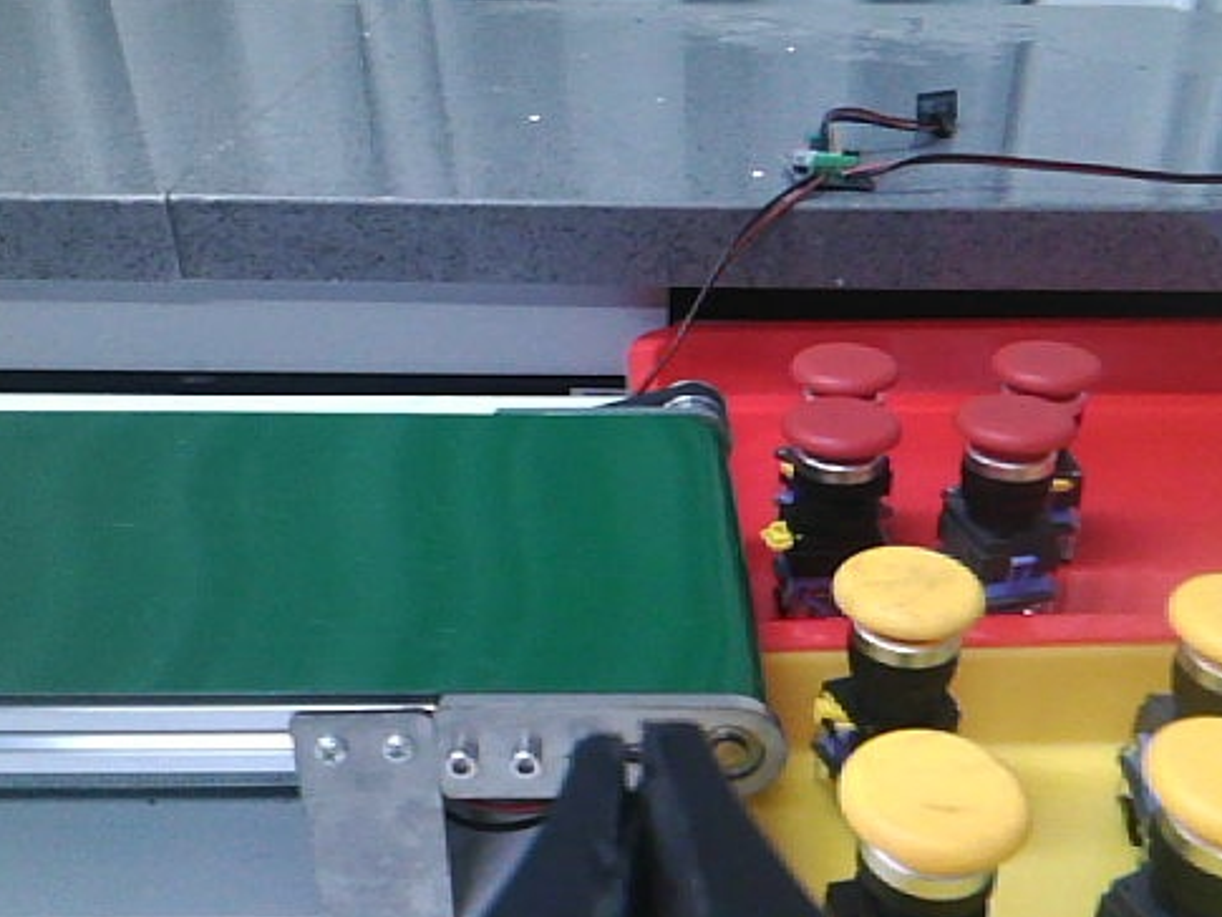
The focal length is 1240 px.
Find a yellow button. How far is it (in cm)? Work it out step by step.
Pixel: (925, 794)
Opposite edges: (840, 802), (1024, 802)
Apparent size = 1024 - 840 = 184 px
True size: about 3.7 cm
Distance = focal length * true size / apparent size = 1240 * 3.7 / 184 = 24.9 cm
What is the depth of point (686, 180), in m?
0.577
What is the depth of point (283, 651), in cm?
30.3
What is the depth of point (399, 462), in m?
0.390
